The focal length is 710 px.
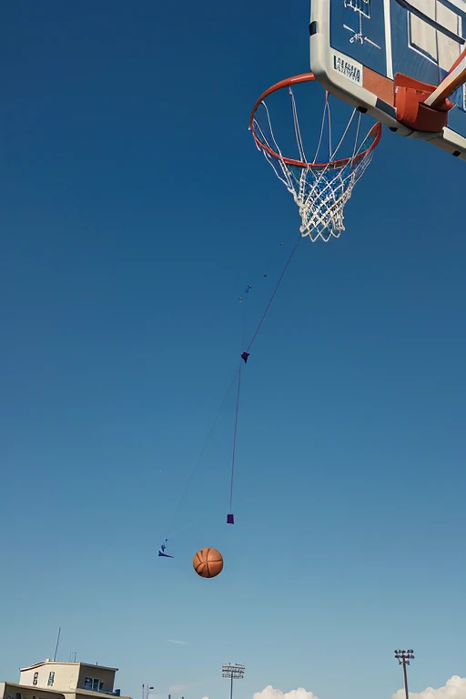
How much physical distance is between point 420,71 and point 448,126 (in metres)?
0.79

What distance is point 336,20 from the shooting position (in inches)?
298

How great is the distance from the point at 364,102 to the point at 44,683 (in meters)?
48.9

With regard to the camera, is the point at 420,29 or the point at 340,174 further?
the point at 340,174

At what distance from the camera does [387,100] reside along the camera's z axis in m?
7.64

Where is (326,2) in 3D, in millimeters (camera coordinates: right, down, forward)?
(989, -3682, 7504)

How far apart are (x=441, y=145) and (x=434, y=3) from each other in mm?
2016

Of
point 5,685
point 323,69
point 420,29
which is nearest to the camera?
point 323,69

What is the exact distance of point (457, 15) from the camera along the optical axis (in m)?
8.79

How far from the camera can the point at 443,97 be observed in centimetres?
773

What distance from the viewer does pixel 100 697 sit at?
4522cm

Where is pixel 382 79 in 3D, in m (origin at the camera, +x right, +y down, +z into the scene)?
(1.65, -2.98, 7.81)

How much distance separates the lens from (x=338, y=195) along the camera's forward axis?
18.5 m

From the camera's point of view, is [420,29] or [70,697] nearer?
[420,29]

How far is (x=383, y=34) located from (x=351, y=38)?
0.74 m

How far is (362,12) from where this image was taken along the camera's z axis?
7980mm

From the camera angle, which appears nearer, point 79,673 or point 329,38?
point 329,38

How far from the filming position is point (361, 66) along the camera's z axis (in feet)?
24.9

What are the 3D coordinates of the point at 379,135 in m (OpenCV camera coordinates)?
(3.72, -5.46, 18.02)

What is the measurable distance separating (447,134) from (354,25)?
62.3 inches

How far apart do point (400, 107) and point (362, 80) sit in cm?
52

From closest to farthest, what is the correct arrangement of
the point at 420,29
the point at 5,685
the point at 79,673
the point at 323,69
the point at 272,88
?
the point at 323,69
the point at 420,29
the point at 272,88
the point at 5,685
the point at 79,673

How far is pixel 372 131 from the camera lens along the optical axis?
18016mm
